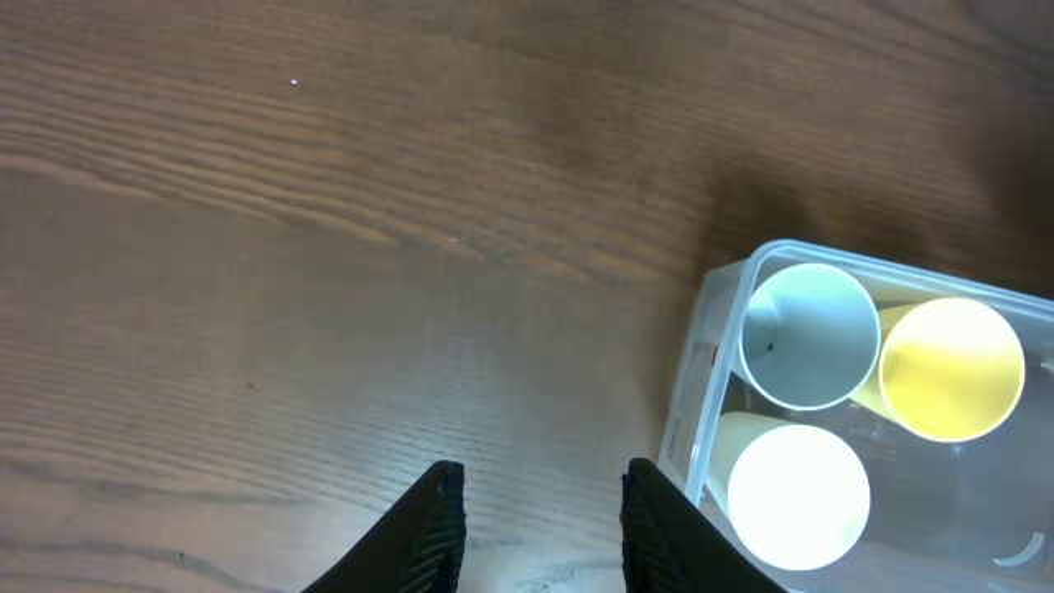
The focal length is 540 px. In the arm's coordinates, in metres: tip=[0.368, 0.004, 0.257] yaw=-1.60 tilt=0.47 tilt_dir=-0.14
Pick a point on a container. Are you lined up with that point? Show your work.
Container: at (960, 524)
Where the gripper would land: (506, 353)
Offset right in the image: about 0.326 m
Offset up in the image: about -0.122 m
Image right, in the arm's axes = (cos(yaw), sin(yaw)) = (cos(-1.60), sin(-1.60)) = (-0.029, -1.000)
Image up, in the arm's axes = (-sin(yaw), cos(yaw)) = (1.000, -0.029)
Move = offset right * image right + offset up * image up = 0.326 * (-0.029, -1.000) + (-0.122) * (1.000, -0.029) = (-0.131, -0.322) m
New position = tip + move = (0.368, 0.004) + (-0.131, -0.322) = (0.237, -0.318) m
Length of the move = sqrt((-0.131)^2 + (-0.322)^2) = 0.348 m
Lined up (within 0.02 m)? 0.348 >= 0.02, so no
